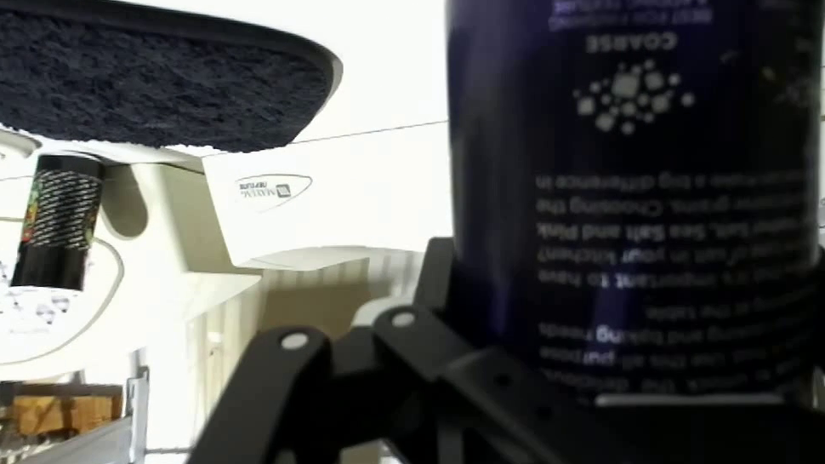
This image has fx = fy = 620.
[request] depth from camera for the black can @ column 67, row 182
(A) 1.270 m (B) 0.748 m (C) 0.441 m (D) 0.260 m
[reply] (C) 0.441 m
